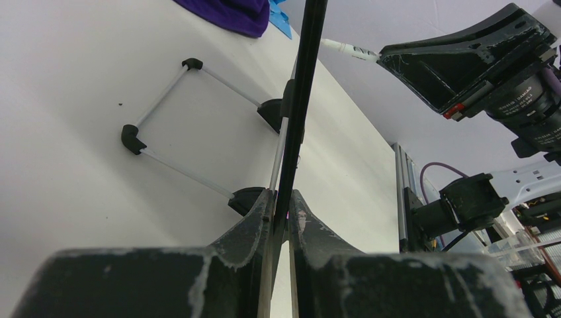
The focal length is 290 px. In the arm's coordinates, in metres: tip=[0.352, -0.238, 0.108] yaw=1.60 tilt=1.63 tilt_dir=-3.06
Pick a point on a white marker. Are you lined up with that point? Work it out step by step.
White marker: pixel (361, 53)
Spot straight below the gripper: (189, 261)
Offset right in the picture ≈ 0.069 m
Offset up in the picture ≈ 0.186 m
Picture right, in the arm's axes = (cos(yaw), sin(yaw)) = (cos(1.60), sin(1.60)) = (-0.029, 1.000)
Picture up, in the arm's axes = (-sin(yaw), cos(yaw)) = (-1.000, -0.029)
Move = offset right × picture right + offset up × picture up = 0.069 × (-0.029, 1.000) + 0.186 × (-1.000, -0.029) = (-0.188, 0.064) m
New position = tip + move = (0.352, -0.238) + (-0.188, 0.064) = (0.164, -0.174) m
Length of the move = √((-0.188)² + 0.064²) = 0.199 m
Lined up (within 0.02 m)? 0.199 ≥ 0.02, so no
